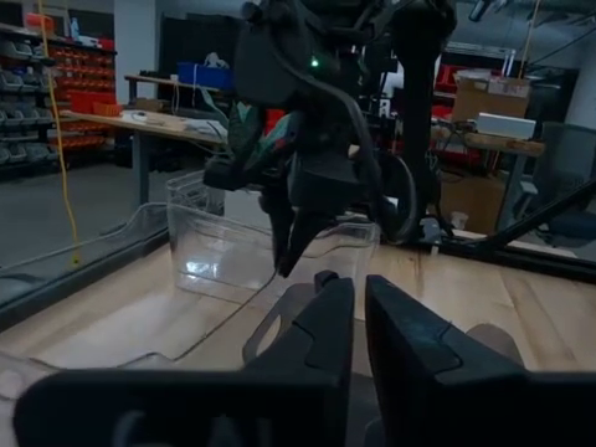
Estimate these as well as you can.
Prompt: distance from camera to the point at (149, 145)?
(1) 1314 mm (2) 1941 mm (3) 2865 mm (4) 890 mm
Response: 3

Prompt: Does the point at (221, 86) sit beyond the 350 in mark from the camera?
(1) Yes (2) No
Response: 2

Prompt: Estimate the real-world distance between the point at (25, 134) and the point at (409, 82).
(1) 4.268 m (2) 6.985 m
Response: 1

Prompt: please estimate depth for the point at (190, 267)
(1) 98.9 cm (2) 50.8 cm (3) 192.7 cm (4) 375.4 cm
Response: 2

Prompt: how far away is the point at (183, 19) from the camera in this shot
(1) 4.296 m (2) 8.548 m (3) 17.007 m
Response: 1

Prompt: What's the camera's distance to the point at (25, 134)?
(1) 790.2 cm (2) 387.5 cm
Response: 2

